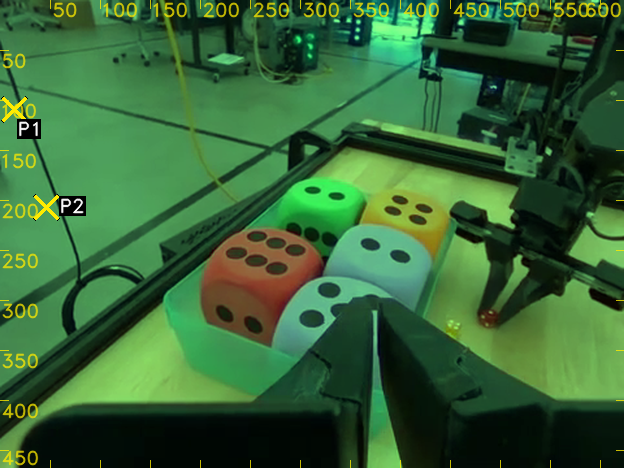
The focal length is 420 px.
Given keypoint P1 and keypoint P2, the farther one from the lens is keypoint P1.
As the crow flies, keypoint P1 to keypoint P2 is 1.61 m.
